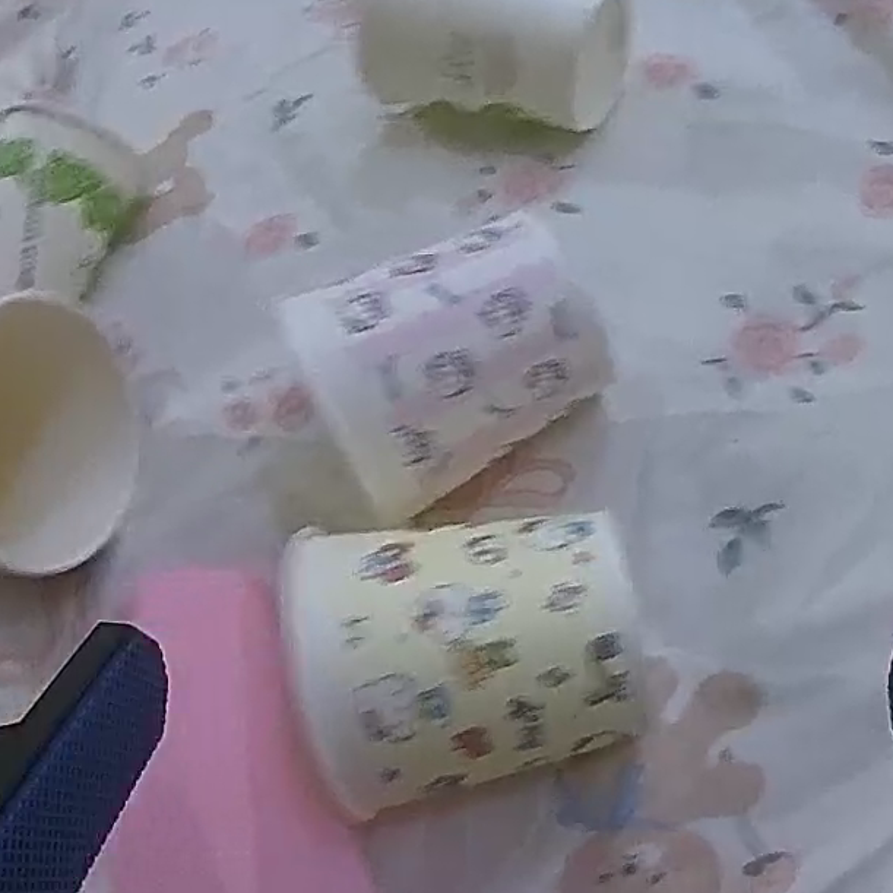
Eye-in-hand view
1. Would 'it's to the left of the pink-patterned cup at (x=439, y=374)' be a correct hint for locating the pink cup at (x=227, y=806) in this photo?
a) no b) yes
b) yes
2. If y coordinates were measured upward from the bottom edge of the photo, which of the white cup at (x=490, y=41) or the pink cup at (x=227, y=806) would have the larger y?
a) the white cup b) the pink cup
a) the white cup
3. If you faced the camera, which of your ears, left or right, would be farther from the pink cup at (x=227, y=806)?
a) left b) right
a) left
